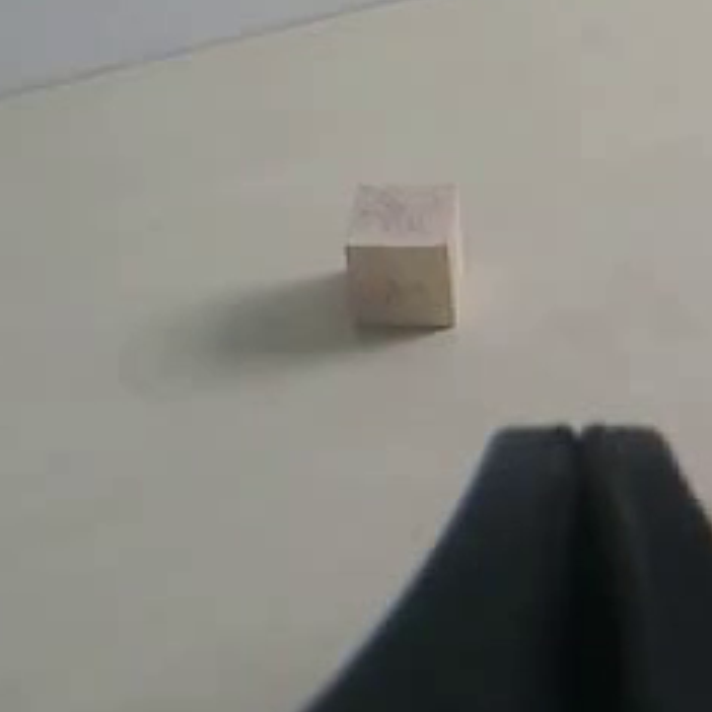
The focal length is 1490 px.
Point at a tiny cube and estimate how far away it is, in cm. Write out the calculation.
Location: (403, 244)
Edge pixels: (404, 187), (404, 327)
Apparent size = 327 - 187 = 140 px
True size ≈ 5.3 cm
Distance = focal length · true size / apparent size = 1490 · 5.3 / 140 = 56.4 cm
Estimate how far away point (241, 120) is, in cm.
69.3
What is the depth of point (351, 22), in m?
0.764
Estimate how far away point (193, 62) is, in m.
0.737
